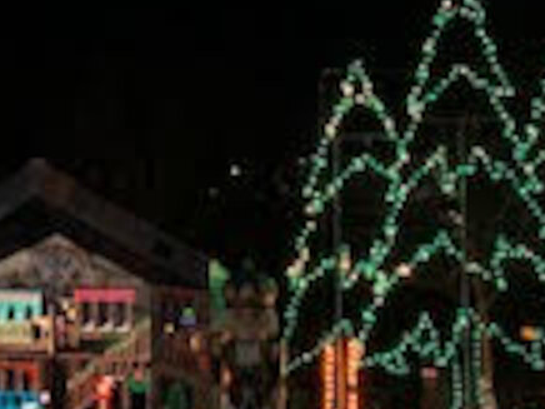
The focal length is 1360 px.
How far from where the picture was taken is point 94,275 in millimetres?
11466

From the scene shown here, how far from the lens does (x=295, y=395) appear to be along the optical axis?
13.6 metres

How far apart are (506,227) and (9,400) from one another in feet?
15.9

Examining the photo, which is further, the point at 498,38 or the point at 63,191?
the point at 498,38

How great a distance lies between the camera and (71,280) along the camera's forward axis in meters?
11.4

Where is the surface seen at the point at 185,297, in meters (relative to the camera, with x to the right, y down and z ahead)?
(-0.71, 0.76, 11.29)

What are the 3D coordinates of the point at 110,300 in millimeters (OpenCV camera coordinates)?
(-1361, 817, 11504)

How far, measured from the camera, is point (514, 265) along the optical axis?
44.0 feet

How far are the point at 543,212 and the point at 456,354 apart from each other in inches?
64.4

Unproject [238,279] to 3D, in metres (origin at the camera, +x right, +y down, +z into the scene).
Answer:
(-0.25, 0.55, 10.00)

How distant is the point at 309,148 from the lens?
59.2 ft

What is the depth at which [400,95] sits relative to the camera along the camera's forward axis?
16001 mm

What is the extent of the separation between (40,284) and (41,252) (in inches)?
10.8

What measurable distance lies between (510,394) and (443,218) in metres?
2.75

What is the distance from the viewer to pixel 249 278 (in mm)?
10000

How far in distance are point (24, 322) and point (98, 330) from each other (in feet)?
2.07

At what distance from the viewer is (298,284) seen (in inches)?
437

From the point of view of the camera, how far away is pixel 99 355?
11.4 metres

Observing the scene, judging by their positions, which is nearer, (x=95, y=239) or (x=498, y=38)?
(x=95, y=239)

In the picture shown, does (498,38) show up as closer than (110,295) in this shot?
No

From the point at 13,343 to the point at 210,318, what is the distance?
1.72 m
